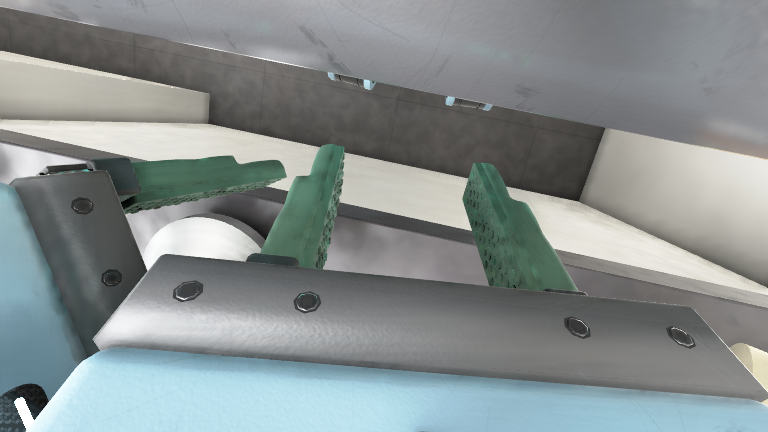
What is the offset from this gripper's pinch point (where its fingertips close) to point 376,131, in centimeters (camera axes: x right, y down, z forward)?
(-3.5, -26.1, 95.8)

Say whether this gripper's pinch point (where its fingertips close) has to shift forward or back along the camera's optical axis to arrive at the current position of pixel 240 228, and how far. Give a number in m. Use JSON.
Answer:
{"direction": "forward", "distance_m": 0.092}

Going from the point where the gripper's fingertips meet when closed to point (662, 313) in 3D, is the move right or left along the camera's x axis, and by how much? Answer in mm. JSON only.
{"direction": "right", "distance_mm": 47}

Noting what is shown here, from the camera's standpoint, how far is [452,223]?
0.50 m

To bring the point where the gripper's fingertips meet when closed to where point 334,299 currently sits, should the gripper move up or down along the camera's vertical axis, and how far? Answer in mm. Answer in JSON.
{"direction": "down", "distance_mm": 34}

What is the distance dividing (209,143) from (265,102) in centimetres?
41.3

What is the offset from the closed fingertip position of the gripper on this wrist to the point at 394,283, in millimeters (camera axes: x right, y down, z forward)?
(-8, 32, -85)

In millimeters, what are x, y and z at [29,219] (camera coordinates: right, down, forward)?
(-86, 1, 81)

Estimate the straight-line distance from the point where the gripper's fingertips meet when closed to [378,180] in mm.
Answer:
590

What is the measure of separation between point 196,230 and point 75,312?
0.16 metres

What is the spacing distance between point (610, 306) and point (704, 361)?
0.053 feet

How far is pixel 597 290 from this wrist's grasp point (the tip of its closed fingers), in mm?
199

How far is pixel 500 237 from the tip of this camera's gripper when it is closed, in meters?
0.06

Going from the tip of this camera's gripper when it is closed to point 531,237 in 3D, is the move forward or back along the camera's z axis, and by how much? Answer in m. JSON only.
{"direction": "back", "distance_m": 0.046}

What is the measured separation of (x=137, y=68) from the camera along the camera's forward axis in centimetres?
113.3

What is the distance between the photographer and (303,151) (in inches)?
37.55

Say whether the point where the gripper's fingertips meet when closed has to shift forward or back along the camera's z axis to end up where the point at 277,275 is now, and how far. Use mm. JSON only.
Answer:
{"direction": "back", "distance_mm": 87}

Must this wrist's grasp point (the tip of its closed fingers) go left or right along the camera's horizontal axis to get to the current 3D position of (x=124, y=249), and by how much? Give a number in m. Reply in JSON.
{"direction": "left", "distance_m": 0.084}

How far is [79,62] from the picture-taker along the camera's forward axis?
3.763 ft

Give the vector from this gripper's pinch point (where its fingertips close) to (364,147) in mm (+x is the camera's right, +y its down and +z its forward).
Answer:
(-76, -212, 975)
